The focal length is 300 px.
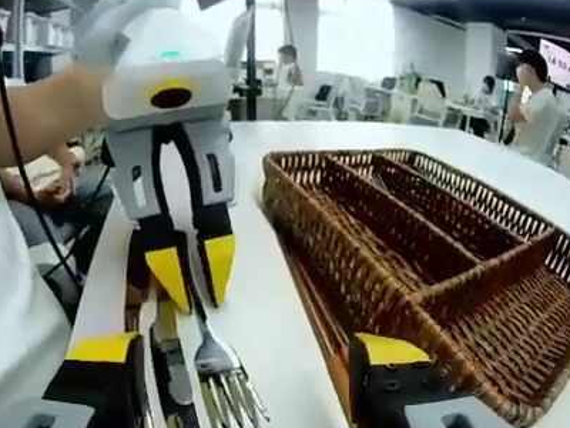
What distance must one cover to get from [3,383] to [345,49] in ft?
14.231

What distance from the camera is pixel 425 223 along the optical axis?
228 mm

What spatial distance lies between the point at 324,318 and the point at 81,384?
0.157 metres

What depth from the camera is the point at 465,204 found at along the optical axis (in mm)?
270

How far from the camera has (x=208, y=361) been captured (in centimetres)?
15.5

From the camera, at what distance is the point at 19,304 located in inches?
5.48

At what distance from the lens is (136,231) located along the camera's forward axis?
0.276 meters

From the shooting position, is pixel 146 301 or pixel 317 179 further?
pixel 317 179

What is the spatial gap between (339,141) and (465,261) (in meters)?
0.492

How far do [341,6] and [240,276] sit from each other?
4349 mm

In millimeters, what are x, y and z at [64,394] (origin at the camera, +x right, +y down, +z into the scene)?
(-58, 51, 55)

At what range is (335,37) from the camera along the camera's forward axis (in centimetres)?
352.9

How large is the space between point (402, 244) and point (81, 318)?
0.264m

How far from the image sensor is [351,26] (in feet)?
11.557

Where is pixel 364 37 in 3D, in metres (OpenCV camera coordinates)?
(1.195, -2.435, 3.622)

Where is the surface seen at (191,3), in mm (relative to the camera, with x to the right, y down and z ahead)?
(-1018, -2571, 2885)

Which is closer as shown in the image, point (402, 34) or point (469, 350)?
point (469, 350)

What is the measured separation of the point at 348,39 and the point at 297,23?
74.9cm

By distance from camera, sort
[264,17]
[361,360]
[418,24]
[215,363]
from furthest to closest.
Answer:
[418,24], [264,17], [215,363], [361,360]

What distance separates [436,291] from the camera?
0.154 metres

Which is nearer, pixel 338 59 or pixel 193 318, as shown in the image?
pixel 193 318

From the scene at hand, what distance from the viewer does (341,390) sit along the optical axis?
0.469 ft

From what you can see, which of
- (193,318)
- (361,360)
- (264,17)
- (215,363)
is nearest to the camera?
(361,360)
